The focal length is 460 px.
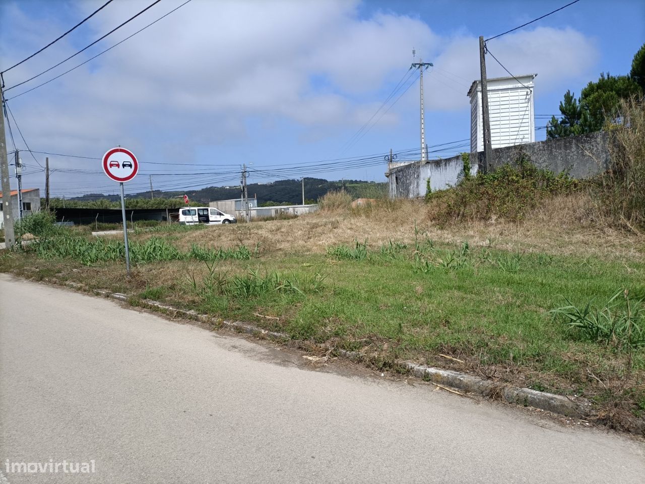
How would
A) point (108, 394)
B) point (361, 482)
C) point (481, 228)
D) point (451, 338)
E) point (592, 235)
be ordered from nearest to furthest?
point (361, 482)
point (108, 394)
point (451, 338)
point (592, 235)
point (481, 228)

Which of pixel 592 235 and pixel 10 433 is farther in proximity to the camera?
pixel 592 235

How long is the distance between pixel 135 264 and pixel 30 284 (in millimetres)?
2733

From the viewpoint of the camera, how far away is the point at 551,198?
15180mm

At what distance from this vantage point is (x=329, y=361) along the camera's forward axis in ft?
18.1

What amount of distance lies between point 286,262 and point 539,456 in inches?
346

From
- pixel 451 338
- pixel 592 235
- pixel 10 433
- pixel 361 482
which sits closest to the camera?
pixel 361 482

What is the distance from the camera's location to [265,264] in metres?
11.6

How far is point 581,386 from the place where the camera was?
14.0 ft

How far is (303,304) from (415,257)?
13.3 feet

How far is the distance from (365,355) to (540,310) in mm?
2720

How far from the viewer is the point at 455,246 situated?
1289 cm

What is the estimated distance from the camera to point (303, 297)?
762 centimetres

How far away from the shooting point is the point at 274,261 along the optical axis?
12.2 m

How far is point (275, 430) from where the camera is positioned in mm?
3820

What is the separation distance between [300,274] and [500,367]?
5094mm

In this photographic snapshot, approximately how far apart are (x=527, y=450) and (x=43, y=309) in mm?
8653

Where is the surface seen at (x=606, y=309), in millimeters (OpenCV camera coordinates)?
(3569, 850, 5797)

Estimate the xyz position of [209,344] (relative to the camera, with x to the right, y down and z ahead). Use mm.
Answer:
(-1543, 1405, 6328)

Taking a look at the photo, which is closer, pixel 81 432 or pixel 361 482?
pixel 361 482

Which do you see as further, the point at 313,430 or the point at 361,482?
the point at 313,430

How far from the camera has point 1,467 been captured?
331 centimetres

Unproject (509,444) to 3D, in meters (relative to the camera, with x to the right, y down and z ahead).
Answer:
(1.46, 1.58, 3.62)
